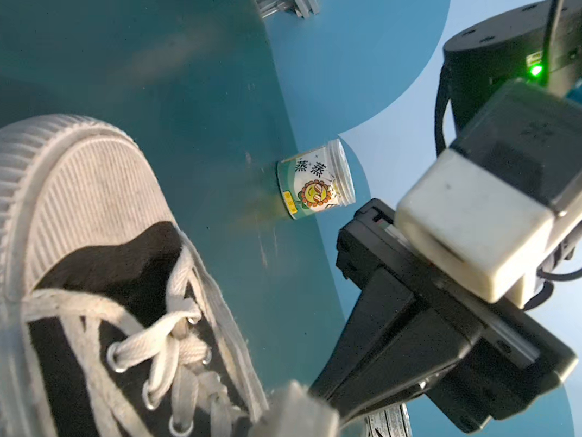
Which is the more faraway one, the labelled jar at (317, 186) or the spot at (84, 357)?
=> The labelled jar at (317, 186), it's more distant.
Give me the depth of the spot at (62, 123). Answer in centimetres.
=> Its depth is about 10.9 centimetres.
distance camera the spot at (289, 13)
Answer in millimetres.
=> Estimated at 638 millimetres.
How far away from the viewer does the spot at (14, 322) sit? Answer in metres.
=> Depth: 0.083 metres.
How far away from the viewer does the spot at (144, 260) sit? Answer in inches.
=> Looks like 5.0 inches.
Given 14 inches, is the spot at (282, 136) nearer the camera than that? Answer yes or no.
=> No
